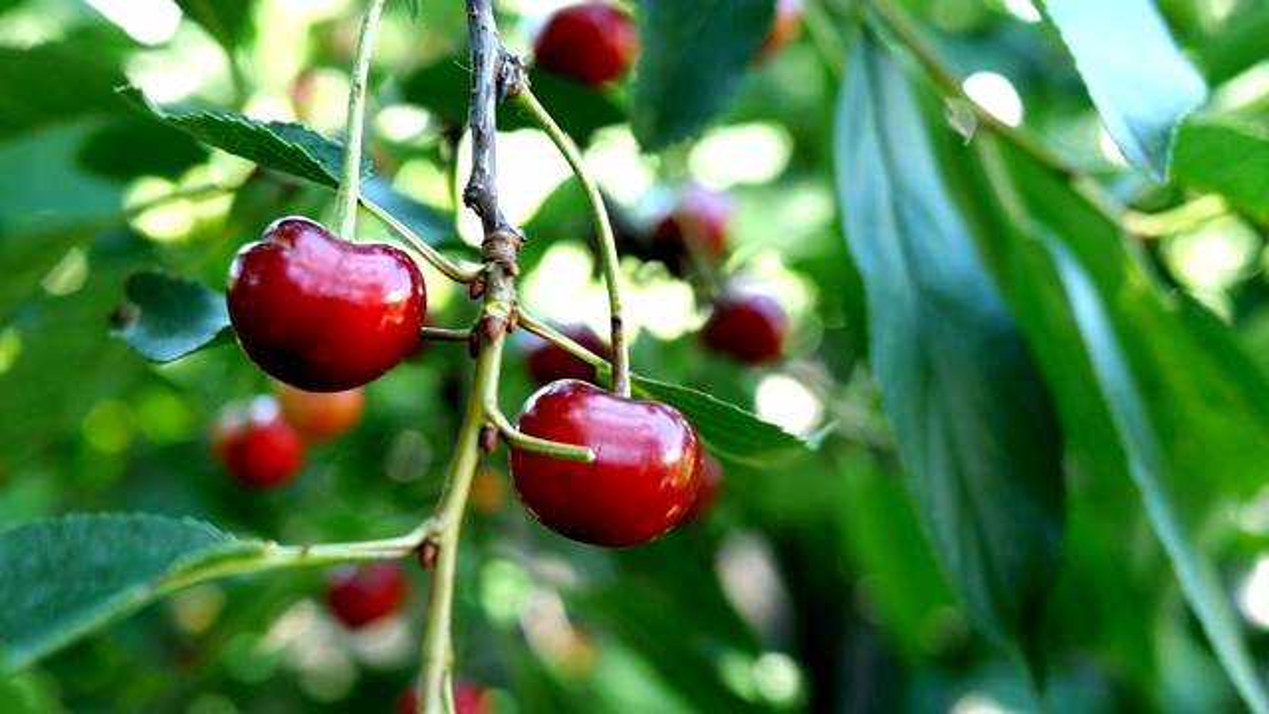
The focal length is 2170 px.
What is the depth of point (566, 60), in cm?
40.2
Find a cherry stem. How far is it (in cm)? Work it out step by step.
Pixel: (599, 231)
Edge pixels: (532, 92), (627, 393)
Apparent size = sqrt((627 - 532)^2 + (393 - 92)^2) = 316 px
True size ≈ 3.4 cm
Distance from the camera = focal length * true size / apparent size = 2170 * 3.4 / 316 = 23.3 cm
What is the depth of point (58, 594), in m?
0.20
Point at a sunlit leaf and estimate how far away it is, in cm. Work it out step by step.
Pixel: (948, 365)
Edge pixels: (859, 44), (1038, 669)
Apparent size = sqrt((1038 - 859)^2 + (669 - 44)^2) = 650 px
True size ≈ 10.2 cm
Distance from the camera = focal length * true size / apparent size = 2170 * 10.2 / 650 = 34.1 cm
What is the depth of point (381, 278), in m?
0.22
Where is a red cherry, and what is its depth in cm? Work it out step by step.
Pixel: (324, 306)
Edge pixels: (229, 286), (421, 326)
Apparent size = sqrt((421 - 229)^2 + (326 - 286)^2) = 196 px
True size ≈ 2.0 cm
Distance from the camera = focal length * true size / apparent size = 2170 * 2.0 / 196 = 22.1 cm
